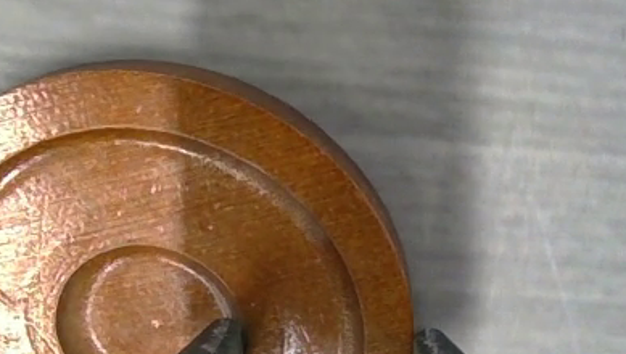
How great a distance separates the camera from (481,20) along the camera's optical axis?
0.419 ft

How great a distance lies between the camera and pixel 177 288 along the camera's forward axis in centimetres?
14.3

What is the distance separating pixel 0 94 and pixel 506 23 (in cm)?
9.3

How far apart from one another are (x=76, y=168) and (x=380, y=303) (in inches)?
2.55

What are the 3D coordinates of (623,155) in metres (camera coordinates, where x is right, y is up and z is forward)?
(0.060, 0.004, 0.133)

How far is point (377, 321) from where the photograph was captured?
13.9 cm

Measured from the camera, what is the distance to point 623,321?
14.4 centimetres

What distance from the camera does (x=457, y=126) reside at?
0.134 metres

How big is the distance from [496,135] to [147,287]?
0.077 meters

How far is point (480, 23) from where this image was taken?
12.8 centimetres

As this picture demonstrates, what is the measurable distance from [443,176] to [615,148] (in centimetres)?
3.3

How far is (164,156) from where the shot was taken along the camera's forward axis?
0.441 ft

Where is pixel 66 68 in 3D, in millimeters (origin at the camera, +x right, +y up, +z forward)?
(-46, 20, 135)

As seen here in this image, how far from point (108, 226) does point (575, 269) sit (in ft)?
0.313

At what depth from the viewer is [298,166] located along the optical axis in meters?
0.132

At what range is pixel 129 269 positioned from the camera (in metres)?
0.143

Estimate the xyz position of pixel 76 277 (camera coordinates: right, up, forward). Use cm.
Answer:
(-4.9, -2.1, 14.4)
